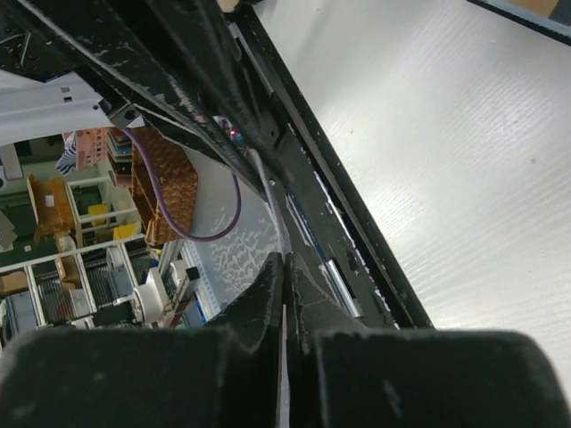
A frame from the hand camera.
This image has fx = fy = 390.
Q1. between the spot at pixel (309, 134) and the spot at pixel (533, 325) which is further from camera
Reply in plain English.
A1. The spot at pixel (309, 134) is deeper.

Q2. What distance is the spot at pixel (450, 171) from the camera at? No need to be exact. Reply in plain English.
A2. It's roughly 295 millimeters from the lens.

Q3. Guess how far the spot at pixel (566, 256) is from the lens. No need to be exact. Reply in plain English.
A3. Close to 240 millimeters.

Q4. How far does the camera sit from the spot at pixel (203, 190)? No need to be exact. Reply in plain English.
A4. About 722 millimeters.

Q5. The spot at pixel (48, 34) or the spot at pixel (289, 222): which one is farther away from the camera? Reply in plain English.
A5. The spot at pixel (289, 222) is the farther one.

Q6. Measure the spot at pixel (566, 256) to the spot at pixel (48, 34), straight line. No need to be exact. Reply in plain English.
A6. About 298 millimeters, straight-line.

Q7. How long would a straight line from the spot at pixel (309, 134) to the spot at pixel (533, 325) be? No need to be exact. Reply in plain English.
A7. I'd say 276 millimeters.

